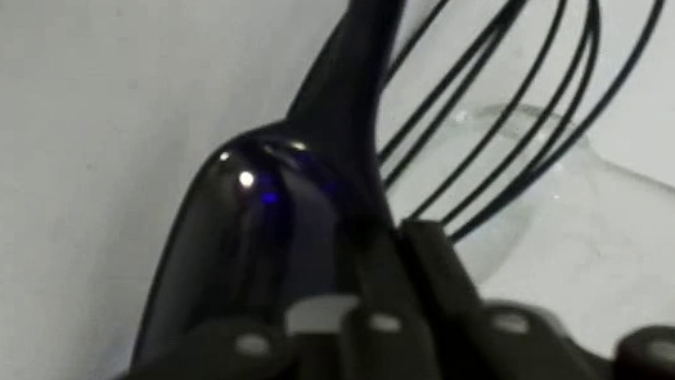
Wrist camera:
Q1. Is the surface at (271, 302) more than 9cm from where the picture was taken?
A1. Yes

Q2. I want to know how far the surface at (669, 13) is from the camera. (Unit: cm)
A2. 32.9cm

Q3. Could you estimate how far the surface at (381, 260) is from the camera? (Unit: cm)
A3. 15.2cm

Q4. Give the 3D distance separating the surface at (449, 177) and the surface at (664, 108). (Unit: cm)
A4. 11.5cm

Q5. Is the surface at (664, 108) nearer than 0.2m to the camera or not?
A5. No

